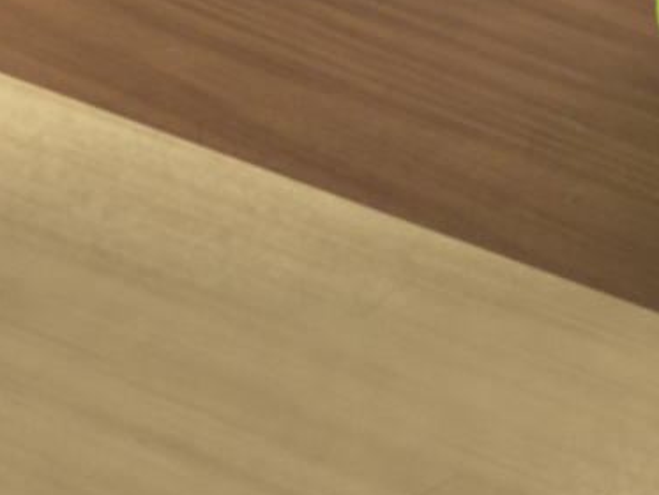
What's the distance from my viewpoint to the spot at pixel x=189, y=78 (inches)? 23.0 inches
the spot at pixel x=575, y=23 or the spot at pixel x=36, y=479 nearer to camera the spot at pixel x=36, y=479
how about the spot at pixel x=467, y=382, is it farther than 10 inches from the camera yes
depth from camera for the spot at pixel x=435, y=467
I need it in inches. 19.0 inches
Check: the spot at pixel x=454, y=106 nearer than 14 inches to camera? no
So how far away from us is the spot at pixel x=520, y=273 in this picture (inches)? 21.2 inches
Between the spot at pixel x=520, y=273 and the spot at pixel x=36, y=479, how far is it (inches)? 4.9 inches
